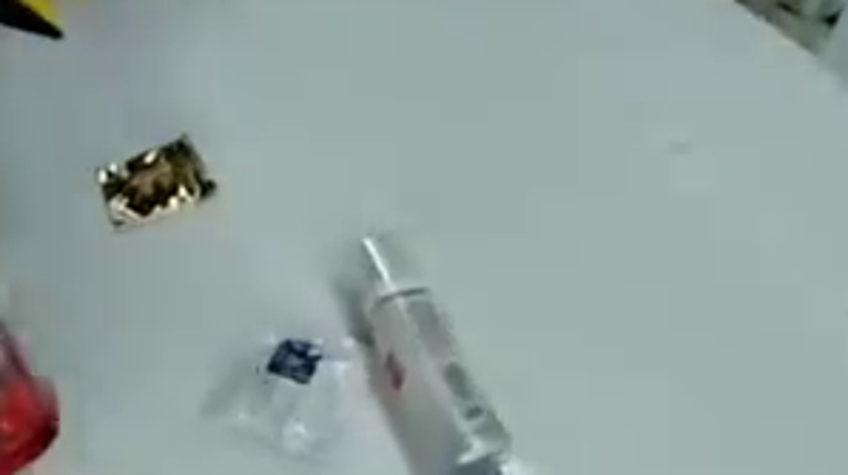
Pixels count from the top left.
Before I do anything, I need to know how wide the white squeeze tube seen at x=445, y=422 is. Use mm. 39 mm
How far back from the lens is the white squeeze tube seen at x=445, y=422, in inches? 9.2 in
